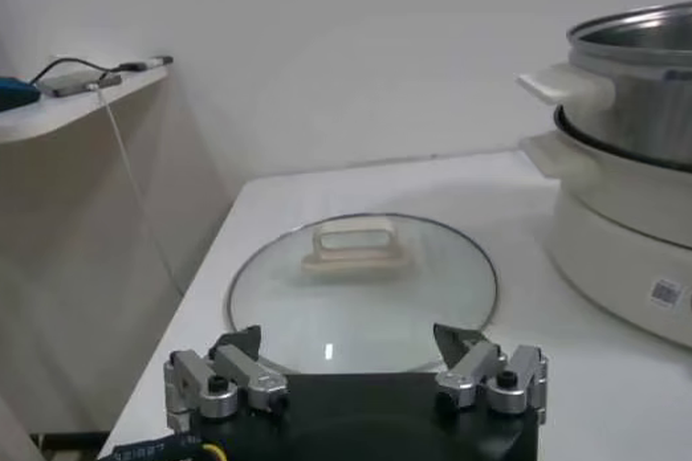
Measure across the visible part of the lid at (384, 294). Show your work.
Real size ≈ 27.7 cm
Edges: (228, 294), (496, 294)
Size in pixels = 496 - 228 = 268 px
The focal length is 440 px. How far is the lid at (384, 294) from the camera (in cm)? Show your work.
Distance from the camera = focal length * real size / size in pixels = 440 * 27.7 / 268 = 45.5 cm
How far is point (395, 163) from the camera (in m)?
0.748
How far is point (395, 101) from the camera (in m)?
0.714
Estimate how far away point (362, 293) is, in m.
0.450
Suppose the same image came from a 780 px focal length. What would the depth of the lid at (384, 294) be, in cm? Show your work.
Distance from the camera = focal length * real size / size in pixels = 780 * 27.7 / 268 = 80.6 cm
